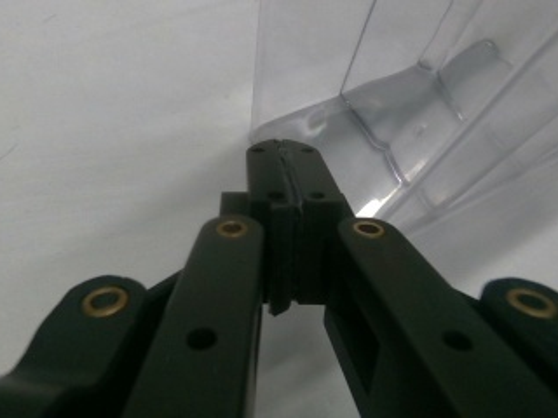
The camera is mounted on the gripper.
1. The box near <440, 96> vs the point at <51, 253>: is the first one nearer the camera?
No
